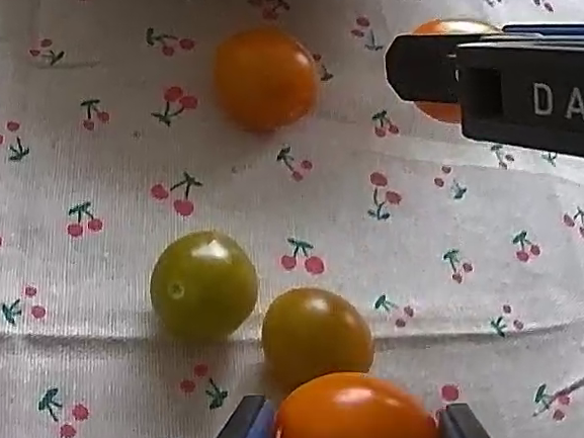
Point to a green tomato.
column 203, row 283
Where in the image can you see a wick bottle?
I'd need a view that shows the wick bottle, and this one doesn't.
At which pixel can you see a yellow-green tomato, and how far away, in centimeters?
column 318, row 337, 19.6 cm
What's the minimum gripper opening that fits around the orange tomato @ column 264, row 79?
It measures about 3.4 cm.
